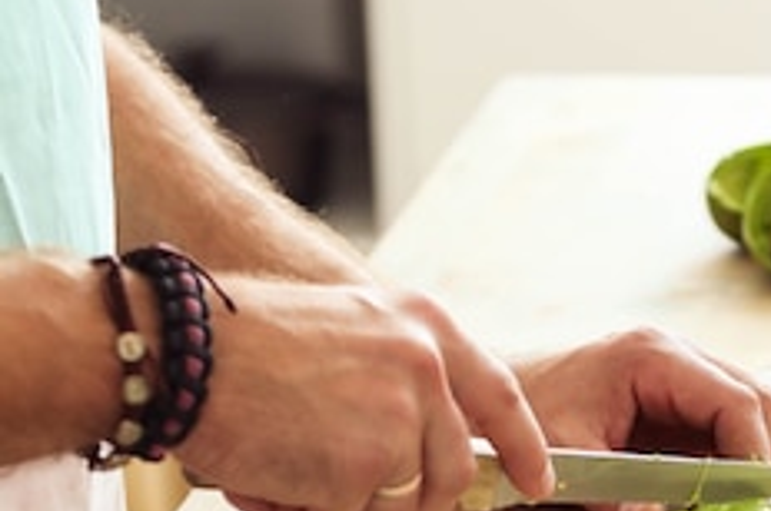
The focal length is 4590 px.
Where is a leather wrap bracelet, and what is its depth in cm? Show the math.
Location: (174, 360)
Edge pixels: (147, 462), (171, 250)
Apparent span = √((171 - 147)² + (462 - 250)²) = 213 px
Actual span ≈ 7.0 cm
Depth = focal length × actual span / apparent span = 4590 × 7.0 / 213 = 150.8 cm
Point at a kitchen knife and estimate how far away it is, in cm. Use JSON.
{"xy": [639, 479], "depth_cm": 166.3}
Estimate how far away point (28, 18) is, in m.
1.705
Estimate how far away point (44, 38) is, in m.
1.716
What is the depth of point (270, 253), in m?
1.798
